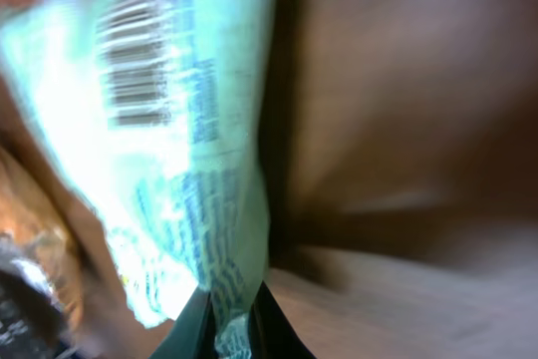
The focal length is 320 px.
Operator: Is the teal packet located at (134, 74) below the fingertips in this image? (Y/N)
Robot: N
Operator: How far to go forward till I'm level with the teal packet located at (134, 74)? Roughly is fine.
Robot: Approximately 1 inch
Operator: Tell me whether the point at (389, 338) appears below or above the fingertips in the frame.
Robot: Below
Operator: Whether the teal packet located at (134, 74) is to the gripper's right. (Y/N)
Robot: N
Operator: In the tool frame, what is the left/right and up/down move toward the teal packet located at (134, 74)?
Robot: Left by 0.027 m, up by 0.060 m
